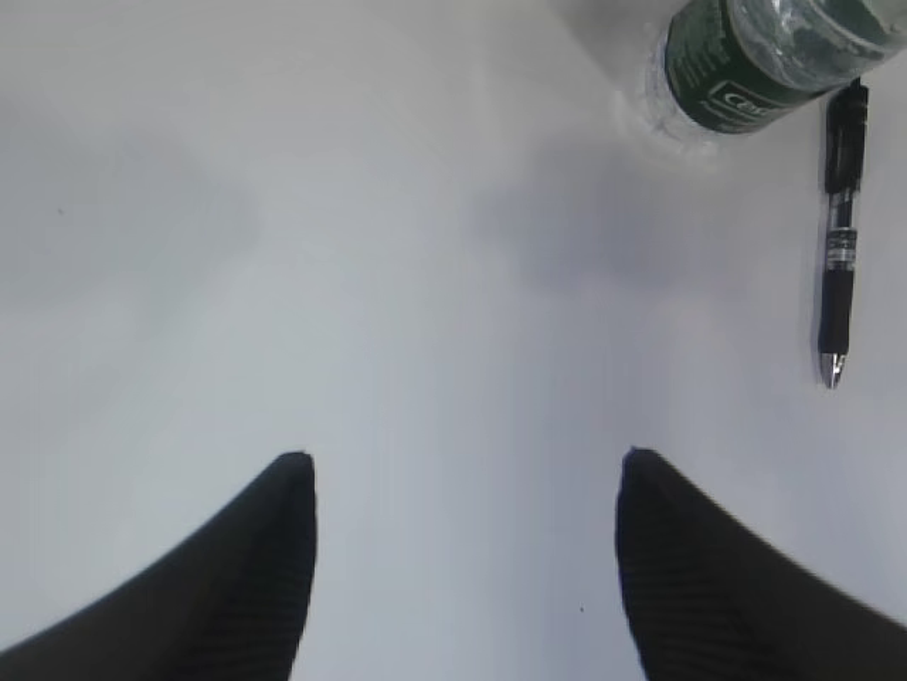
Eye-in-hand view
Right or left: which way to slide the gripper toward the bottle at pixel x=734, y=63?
right

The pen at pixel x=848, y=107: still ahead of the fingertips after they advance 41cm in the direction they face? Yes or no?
no

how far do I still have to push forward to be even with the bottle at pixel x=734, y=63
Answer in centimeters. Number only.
16.5

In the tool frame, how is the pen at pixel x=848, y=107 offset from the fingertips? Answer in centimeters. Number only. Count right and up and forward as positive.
17.7, 4.7, 23.6

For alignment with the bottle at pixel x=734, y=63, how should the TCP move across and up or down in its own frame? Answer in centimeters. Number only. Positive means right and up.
9.6, 6.8

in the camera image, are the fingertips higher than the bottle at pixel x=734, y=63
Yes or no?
no

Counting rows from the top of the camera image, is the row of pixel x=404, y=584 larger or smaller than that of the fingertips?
larger

